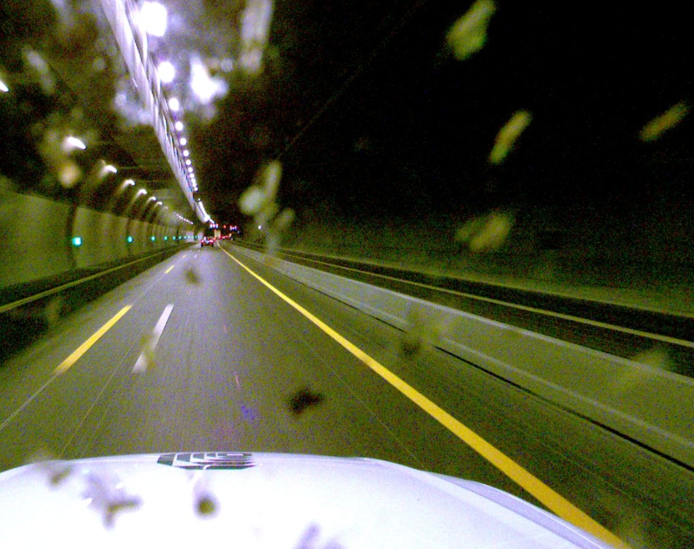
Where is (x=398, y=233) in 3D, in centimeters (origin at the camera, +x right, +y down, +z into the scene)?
(238, -223, 3315)

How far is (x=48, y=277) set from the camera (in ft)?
67.3

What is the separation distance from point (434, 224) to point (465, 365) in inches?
838

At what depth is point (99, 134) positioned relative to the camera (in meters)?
21.2

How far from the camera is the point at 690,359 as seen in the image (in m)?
8.24

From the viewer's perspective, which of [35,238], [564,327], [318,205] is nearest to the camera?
[564,327]

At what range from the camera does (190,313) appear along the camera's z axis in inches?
448

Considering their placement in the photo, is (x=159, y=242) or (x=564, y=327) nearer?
(x=564, y=327)

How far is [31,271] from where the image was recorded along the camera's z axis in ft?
61.3

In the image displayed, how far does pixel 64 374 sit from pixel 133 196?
36.5 m

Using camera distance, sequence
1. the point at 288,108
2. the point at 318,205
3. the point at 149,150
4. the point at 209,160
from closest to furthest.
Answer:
the point at 149,150 → the point at 288,108 → the point at 209,160 → the point at 318,205

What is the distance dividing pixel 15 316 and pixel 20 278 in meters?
8.10

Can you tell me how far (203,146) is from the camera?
129ft

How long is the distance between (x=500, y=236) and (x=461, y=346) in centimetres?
1557

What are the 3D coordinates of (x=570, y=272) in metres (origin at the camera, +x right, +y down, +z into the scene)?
(5.90, -0.12, 18.61)

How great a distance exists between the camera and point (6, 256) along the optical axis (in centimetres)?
1648

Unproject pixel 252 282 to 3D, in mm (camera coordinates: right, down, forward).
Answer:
(-3231, 267, 19207)

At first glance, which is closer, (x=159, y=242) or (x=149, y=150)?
(x=149, y=150)

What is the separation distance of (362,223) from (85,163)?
829 inches

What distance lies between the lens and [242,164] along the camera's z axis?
52086mm

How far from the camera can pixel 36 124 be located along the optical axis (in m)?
15.1

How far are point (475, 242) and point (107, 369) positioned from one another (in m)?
19.6

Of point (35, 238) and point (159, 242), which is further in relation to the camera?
point (159, 242)
